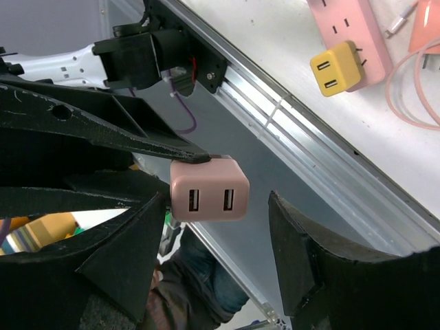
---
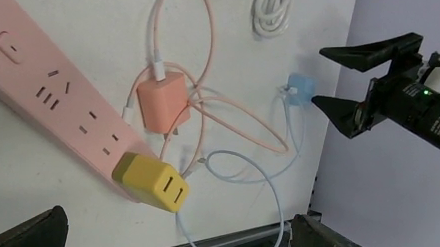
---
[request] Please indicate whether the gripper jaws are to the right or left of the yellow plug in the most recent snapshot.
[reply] Right.
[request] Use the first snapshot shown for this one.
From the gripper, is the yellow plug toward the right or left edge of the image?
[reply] Right.
